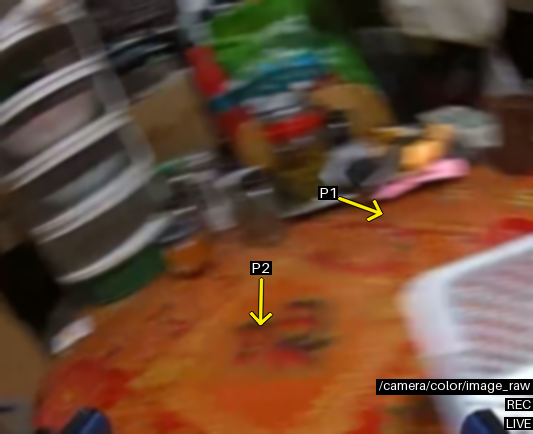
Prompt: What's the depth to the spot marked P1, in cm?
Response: 59.2

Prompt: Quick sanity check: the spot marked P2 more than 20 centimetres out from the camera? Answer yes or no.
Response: Yes

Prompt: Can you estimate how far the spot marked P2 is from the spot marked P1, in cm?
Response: 24.8

